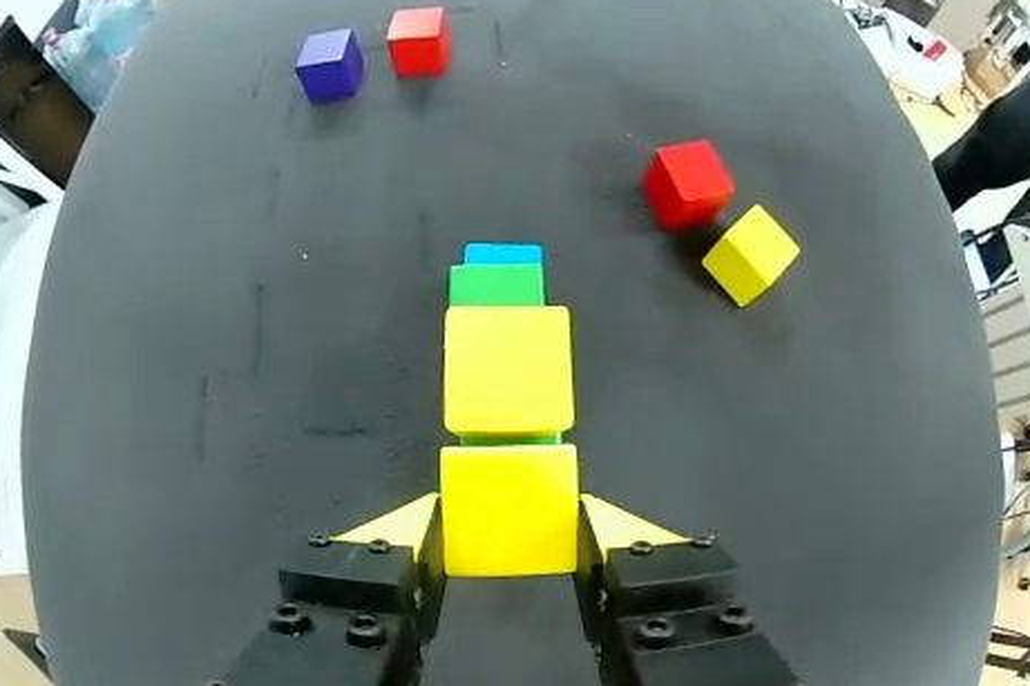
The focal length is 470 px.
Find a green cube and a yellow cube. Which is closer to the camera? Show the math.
Green cube: at (474, 284), depth ~ 15.4 cm
Yellow cube: at (510, 497), depth ~ 9.9 cm
Compare the depths: 9.9 < 15.4
Answer: yellow cube
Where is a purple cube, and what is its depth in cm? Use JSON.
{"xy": [331, 61], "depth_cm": 22.1}
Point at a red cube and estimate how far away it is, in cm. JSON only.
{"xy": [421, 43], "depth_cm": 23.0}
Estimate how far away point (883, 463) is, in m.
0.188
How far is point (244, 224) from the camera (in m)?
0.225
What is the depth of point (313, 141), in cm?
24.0
